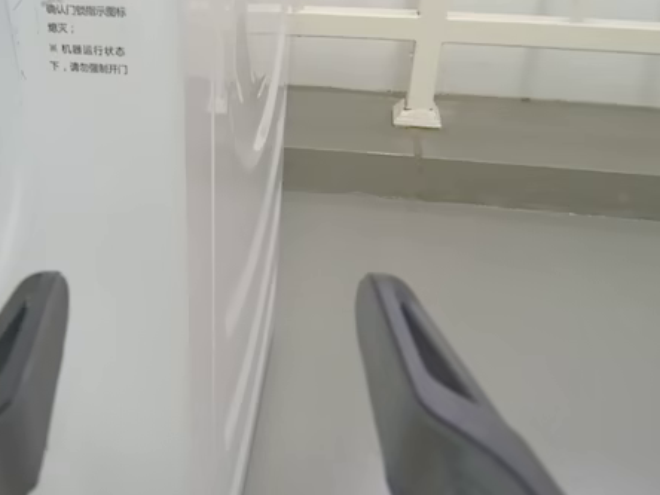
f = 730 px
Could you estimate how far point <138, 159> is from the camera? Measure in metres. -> 0.27
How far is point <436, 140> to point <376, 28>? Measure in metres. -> 0.20
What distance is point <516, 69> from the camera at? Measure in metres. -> 1.35
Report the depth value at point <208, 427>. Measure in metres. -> 0.38
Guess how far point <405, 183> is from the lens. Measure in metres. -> 1.18
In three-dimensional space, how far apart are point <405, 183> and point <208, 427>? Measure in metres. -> 0.84
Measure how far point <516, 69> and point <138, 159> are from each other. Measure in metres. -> 1.18
